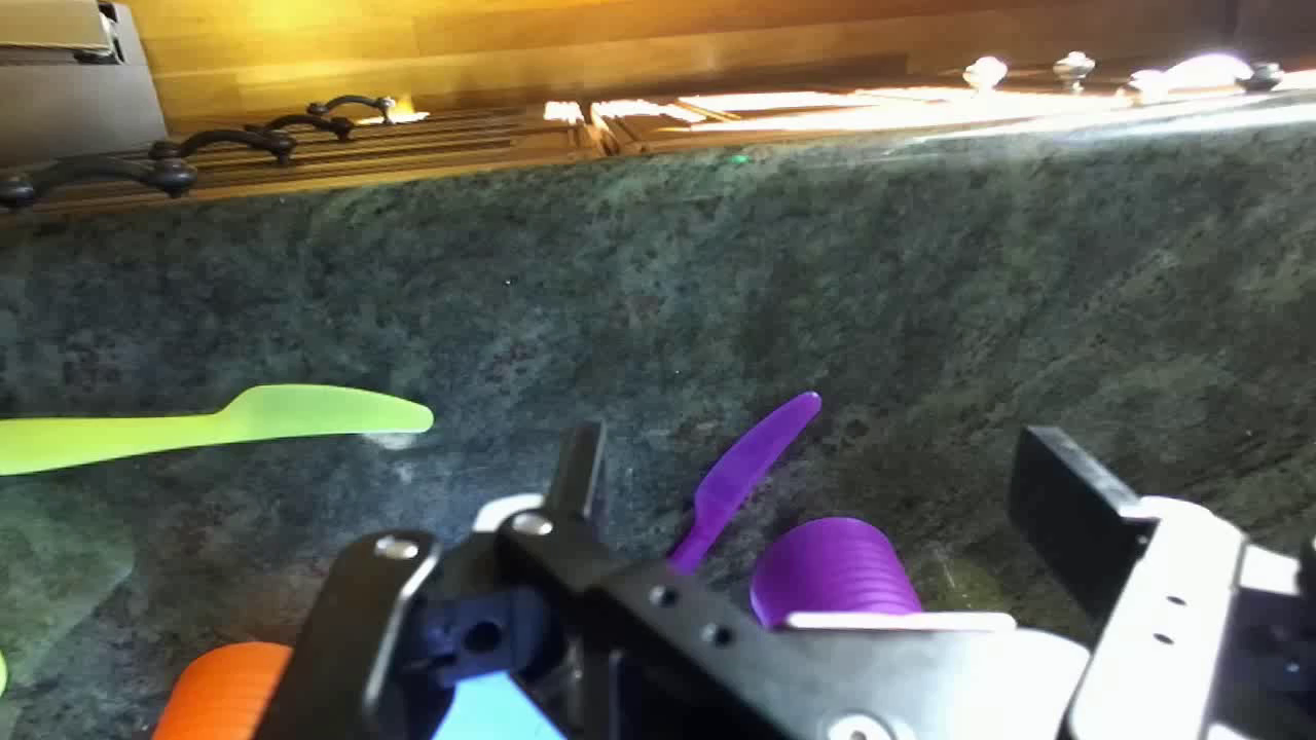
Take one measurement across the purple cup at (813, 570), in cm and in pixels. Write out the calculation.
Real size ≈ 6.9 cm
Edge pixels: (752, 577), (899, 562)
Size in the image = √((899 − 752)² + (577 − 562)²) = 148 px
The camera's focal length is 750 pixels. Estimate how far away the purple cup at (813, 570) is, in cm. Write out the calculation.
Distance from the camera = focal length × real size ÷ size in the image = 750 × 6.9 ÷ 148 = 35.0 cm
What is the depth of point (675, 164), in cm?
29.8
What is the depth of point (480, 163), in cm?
30.5
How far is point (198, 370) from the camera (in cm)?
29.7
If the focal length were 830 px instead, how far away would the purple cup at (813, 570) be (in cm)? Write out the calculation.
Distance from the camera = focal length × real size ÷ size in the image = 830 × 6.9 ÷ 148 = 38.7 cm
